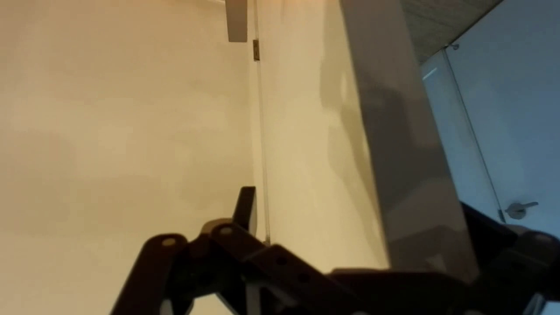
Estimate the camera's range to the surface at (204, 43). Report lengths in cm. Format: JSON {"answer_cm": 118.3}
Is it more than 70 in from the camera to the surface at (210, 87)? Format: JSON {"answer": false}
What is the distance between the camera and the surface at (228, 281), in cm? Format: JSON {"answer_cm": 11.7}
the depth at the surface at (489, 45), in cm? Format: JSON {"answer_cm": 158.2}
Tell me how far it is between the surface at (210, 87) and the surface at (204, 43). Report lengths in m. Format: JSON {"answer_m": 0.194}
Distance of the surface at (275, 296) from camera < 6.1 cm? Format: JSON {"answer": false}
